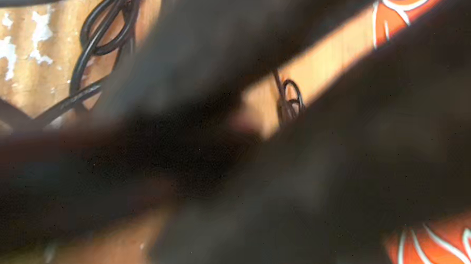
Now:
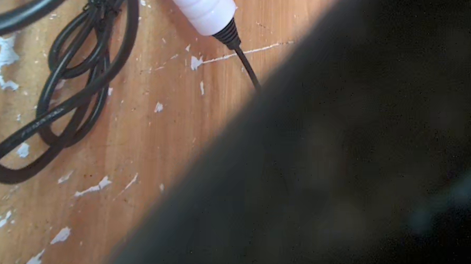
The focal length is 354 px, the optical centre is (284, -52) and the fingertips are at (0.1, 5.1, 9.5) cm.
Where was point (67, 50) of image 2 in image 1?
[97, 29]
